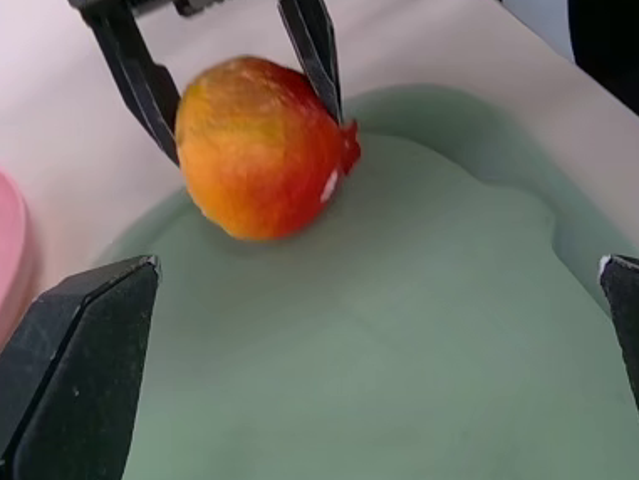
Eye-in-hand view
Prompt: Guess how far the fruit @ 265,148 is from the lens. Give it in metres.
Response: About 0.23 metres.

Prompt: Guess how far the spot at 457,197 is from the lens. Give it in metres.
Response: About 0.25 metres.

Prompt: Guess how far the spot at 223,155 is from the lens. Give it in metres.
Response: About 0.23 metres.

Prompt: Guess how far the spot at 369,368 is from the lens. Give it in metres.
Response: About 0.22 metres.

